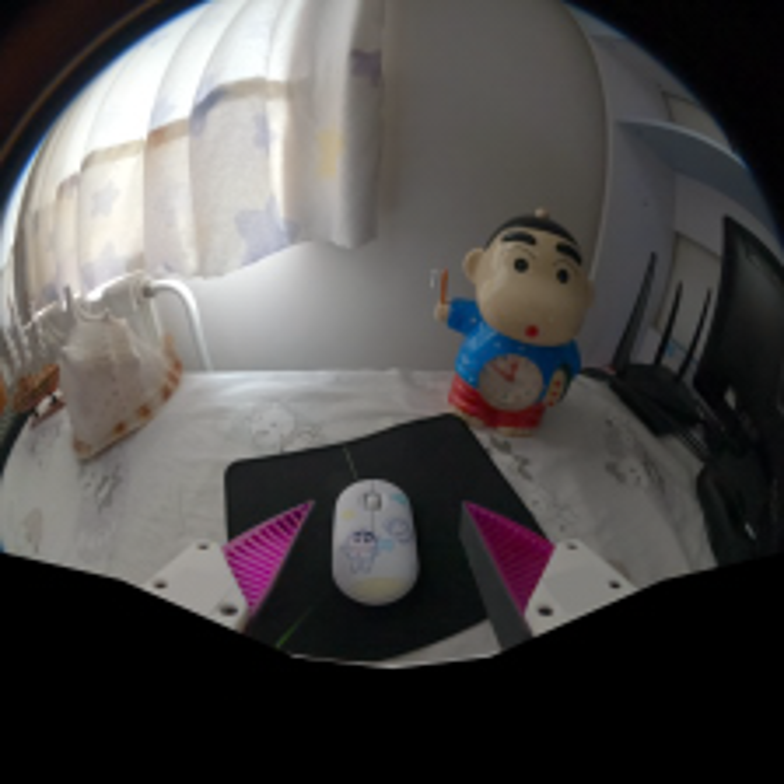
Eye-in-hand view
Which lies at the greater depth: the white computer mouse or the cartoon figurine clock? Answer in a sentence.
The cartoon figurine clock is the farther one.
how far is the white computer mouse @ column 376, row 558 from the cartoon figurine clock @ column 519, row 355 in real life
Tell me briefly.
About 21.2 cm.
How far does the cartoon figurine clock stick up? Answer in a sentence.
Its top is 21.1 cm up.
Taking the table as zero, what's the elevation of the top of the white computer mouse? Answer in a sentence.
It reaches 3.1 cm.
